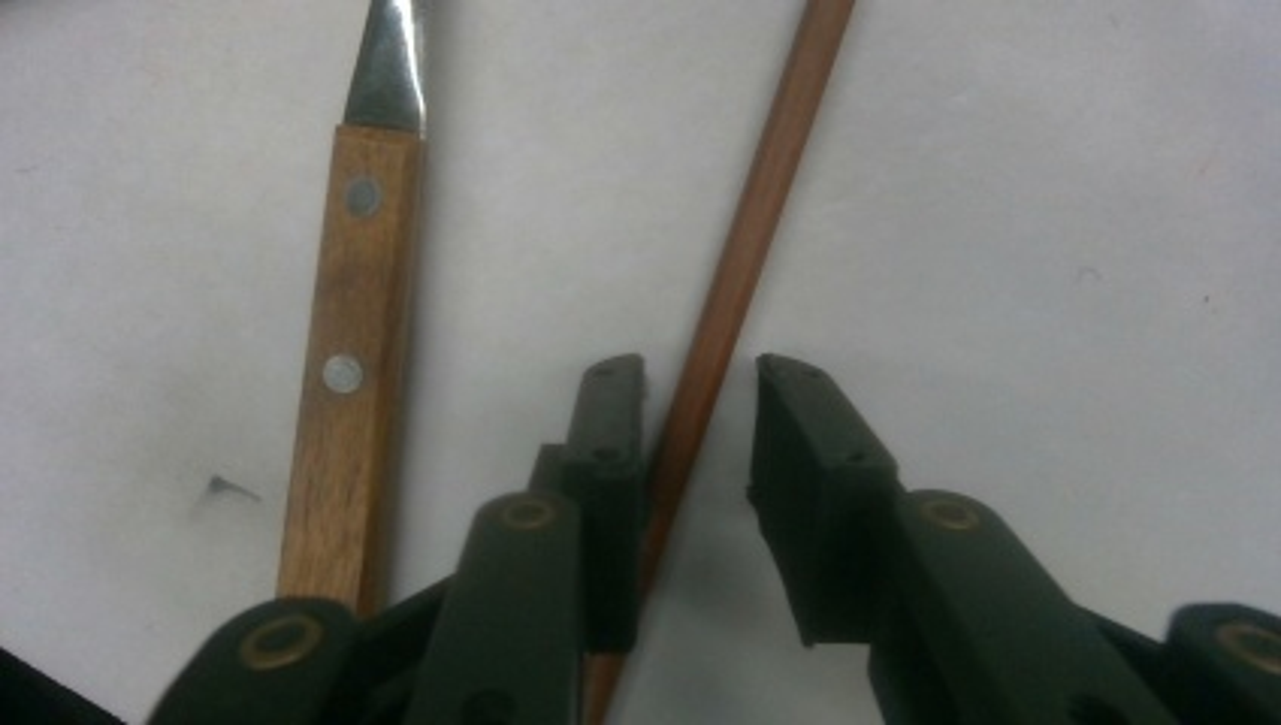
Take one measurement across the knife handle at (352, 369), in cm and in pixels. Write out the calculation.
Real size: about 1.4 cm
Opposite edges: (305, 365), (401, 375)
Apparent size = sqrt((401 - 305)^2 + (375 - 365)^2) = 97 px
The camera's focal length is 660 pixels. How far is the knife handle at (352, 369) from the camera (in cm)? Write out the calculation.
Distance = focal length * real size / apparent size = 660 * 1.4 / 97 = 9.5 cm
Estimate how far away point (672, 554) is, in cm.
11.1
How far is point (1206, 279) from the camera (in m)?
0.107
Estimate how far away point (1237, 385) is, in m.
0.107
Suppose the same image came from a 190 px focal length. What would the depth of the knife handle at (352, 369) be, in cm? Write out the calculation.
Distance = focal length * real size / apparent size = 190 * 1.4 / 97 = 2.7 cm
